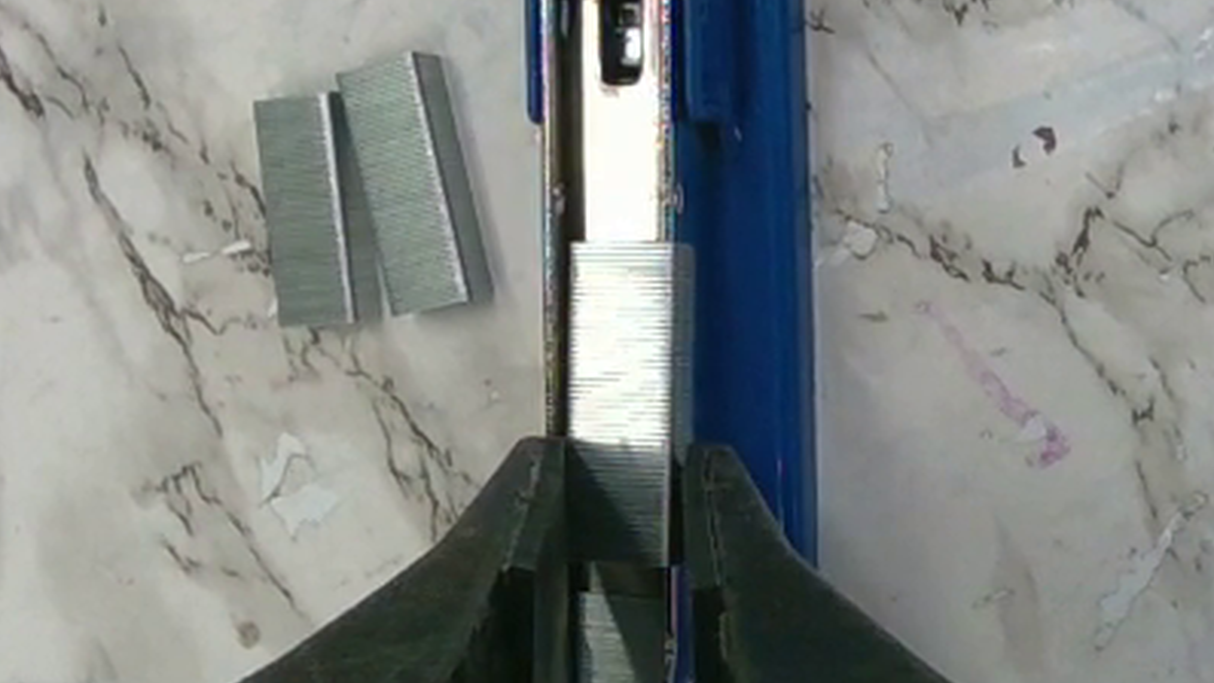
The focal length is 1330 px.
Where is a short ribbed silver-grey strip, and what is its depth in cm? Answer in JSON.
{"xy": [395, 92], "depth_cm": 18.2}
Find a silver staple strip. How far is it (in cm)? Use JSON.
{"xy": [617, 614], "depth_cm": 15.2}
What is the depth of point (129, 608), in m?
0.212
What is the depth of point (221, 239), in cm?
20.0
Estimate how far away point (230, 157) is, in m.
0.198
